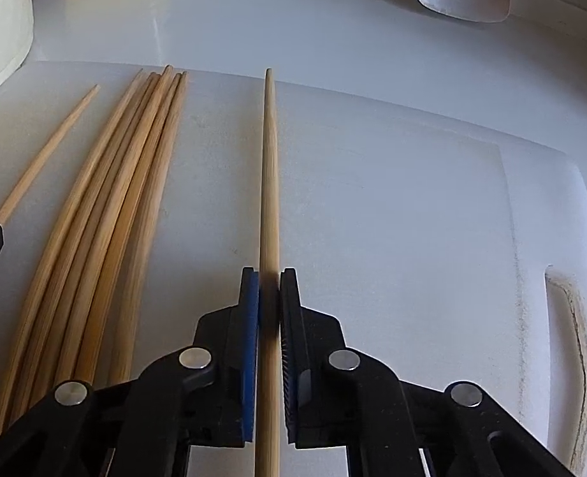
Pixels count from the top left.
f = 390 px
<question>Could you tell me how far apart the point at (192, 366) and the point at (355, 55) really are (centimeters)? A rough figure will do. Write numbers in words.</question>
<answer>twenty-four centimetres</answer>
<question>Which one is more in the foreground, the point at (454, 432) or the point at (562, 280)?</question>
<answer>the point at (454, 432)</answer>
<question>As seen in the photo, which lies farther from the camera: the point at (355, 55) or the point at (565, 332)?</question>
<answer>the point at (355, 55)</answer>
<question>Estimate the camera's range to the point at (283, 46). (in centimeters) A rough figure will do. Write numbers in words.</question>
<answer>twenty-five centimetres</answer>
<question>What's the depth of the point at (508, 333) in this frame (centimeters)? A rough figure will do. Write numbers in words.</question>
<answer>thirteen centimetres</answer>
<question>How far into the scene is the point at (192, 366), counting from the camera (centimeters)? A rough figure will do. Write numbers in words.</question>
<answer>seven centimetres</answer>
